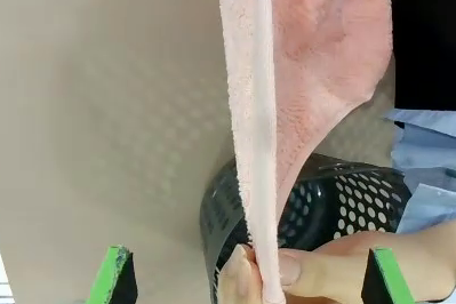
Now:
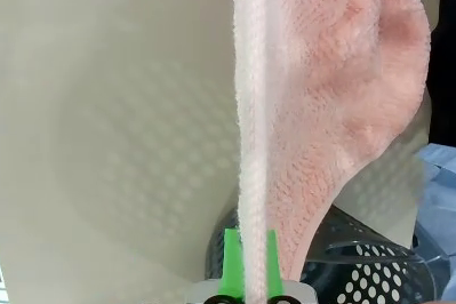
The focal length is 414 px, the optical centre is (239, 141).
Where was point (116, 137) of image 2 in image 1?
[106, 112]
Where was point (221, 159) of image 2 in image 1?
[205, 126]
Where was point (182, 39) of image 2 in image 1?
[163, 17]
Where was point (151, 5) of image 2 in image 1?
out of view
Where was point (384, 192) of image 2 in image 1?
[358, 150]
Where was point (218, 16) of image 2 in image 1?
out of view
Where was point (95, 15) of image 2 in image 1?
out of view
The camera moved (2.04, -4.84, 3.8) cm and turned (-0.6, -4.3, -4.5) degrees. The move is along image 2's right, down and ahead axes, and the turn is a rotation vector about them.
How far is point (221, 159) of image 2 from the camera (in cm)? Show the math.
Same point in image 1: (205, 126)
Lens distortion: small
Without the rotation = (205, 126) rotated by (0.6, 4.3, 4.5) degrees = (238, 120)
Shift in y = 120 − 159 = -39 px
Pixels from centre = 120 − 141 = -21 px
Depth = (focal length × move down − pixels from centre × move ahead) / shift = (414 × (-4.84) − (-21) × 3.8) / (-39) = (-2003.76 − (-79.8)) / (-39) = -1923.96 / (-39) = 49.3 cm
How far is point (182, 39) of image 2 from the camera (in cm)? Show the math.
Same point in image 1: (163, 17)
Lens distortion: too large to triangulate
Estimated depth ≈ 45.3 cm
